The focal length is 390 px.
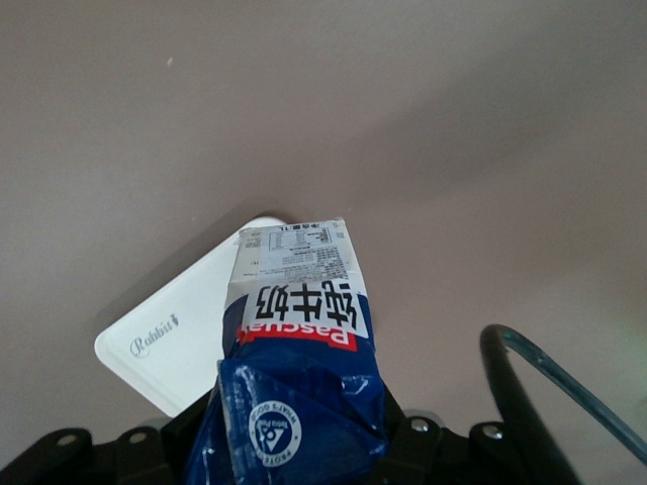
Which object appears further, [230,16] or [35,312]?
[35,312]

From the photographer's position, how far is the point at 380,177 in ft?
1.375

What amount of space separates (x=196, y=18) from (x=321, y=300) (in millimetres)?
340

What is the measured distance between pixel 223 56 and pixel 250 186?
0.128 meters

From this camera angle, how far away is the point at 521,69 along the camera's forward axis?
1.242 ft

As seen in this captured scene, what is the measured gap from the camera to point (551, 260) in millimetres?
463

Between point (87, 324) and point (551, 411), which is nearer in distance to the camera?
point (87, 324)

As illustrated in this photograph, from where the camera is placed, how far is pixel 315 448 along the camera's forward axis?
0.095m

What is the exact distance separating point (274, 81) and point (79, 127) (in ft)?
0.669

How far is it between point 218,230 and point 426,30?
0.293 meters

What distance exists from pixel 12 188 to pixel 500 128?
52.0 centimetres

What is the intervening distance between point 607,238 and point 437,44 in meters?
0.301

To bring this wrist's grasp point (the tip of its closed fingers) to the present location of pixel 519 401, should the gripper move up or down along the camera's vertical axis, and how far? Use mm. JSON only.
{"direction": "up", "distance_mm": 19}

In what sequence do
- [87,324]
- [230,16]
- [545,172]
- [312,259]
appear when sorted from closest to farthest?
[312,259], [230,16], [545,172], [87,324]

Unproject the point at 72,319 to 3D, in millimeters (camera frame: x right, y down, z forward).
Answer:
(-316, 94, 483)

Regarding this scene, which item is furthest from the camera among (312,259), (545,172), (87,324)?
(87,324)

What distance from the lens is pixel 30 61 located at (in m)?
0.368

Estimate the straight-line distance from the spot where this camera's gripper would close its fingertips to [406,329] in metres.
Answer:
0.358

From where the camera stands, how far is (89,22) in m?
0.356

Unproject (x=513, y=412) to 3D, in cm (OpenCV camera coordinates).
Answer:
(4.8, 4.4, 10.0)

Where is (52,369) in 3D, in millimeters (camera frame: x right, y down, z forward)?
(-362, 166, 512)

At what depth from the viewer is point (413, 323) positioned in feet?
1.624

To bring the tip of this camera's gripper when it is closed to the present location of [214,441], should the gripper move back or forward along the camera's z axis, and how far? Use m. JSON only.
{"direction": "back", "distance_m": 0.055}

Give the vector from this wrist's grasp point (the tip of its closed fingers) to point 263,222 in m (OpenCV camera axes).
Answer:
(-0.058, -0.083, 0.267)

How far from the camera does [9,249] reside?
444mm

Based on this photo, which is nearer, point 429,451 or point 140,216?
point 429,451

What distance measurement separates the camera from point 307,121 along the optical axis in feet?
1.295
